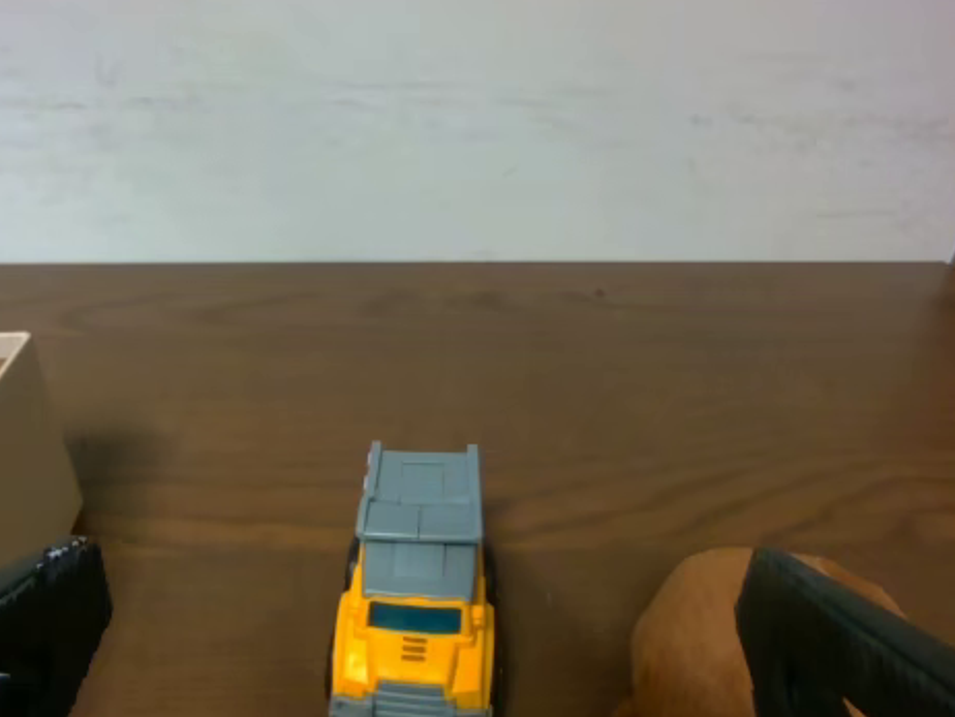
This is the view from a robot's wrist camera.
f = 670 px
| sideways alignment to the brown plush toy | right: 8 cm |
| Wrist-cam up/down from the gripper axis toward the brown plush toy | down |
| tool tip to the brown plush toy along axis | 8 cm |
